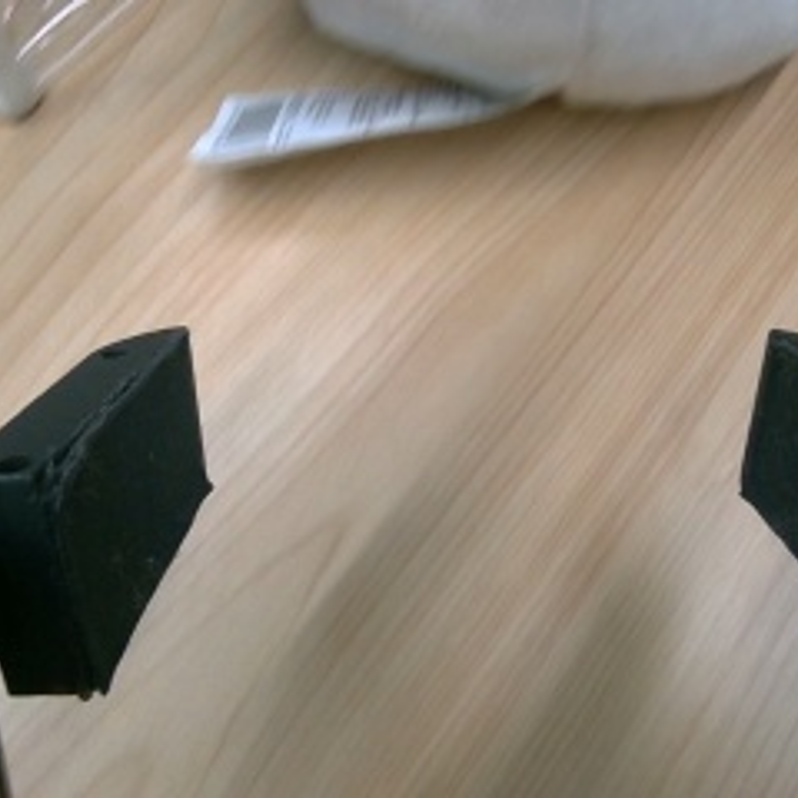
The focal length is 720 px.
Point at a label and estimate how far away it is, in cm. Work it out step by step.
Pixel: (274, 124)
Endpoints: (205, 135), (505, 98)
Apparent size = √((505 - 205)² + (135 - 98)²) = 302 px
Real size ≈ 6.9 cm
Depth = focal length · real size / apparent size = 720 · 6.9 / 302 = 16.5 cm
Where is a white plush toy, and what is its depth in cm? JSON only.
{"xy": [590, 51], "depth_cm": 15.0}
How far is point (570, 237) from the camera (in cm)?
15.5
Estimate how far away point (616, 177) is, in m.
0.16
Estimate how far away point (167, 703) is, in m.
0.12
